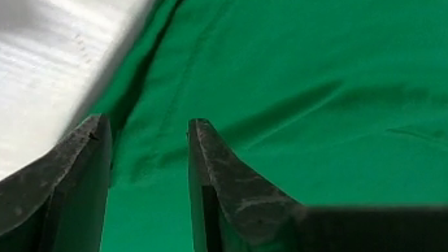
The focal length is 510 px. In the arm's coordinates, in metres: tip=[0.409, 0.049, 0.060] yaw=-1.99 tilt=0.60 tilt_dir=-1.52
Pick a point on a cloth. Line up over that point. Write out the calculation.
Cloth: at (349, 75)
Where the gripper would land: (89, 60)
Offset right in the image ≈ 0.140 m
Offset up in the image ≈ -0.057 m
Image right, in the arm's axes = (cos(yaw), sin(yaw)) = (cos(-1.99), sin(-1.99)) = (-0.407, -0.913)
Image up, in the arm's axes = (-sin(yaw), cos(yaw)) = (0.913, -0.407)
Move = offset right · image right + offset up · image up = 0.140 · (-0.407, -0.913) + (-0.057) · (0.913, -0.407) = (-0.109, -0.105) m
Goal = tip + move = (0.409, 0.049) + (-0.109, -0.105) = (0.300, -0.056) m
Length of the move = √((-0.109)² + (-0.105)²) = 0.151 m
Lined up to begin with (within 0.02 m)? 0.151 ≥ 0.02, so no
